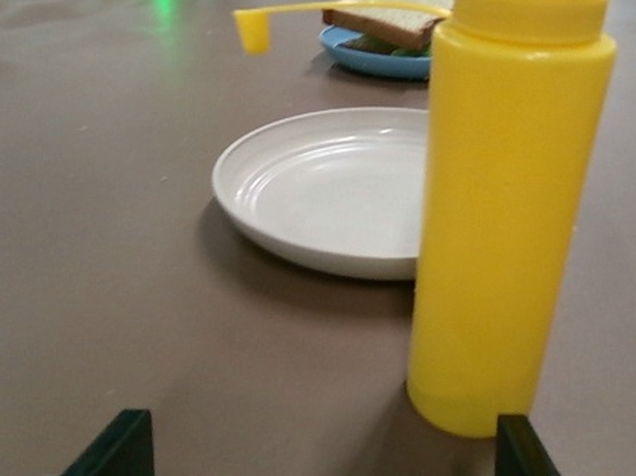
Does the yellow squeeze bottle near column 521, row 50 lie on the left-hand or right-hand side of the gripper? right
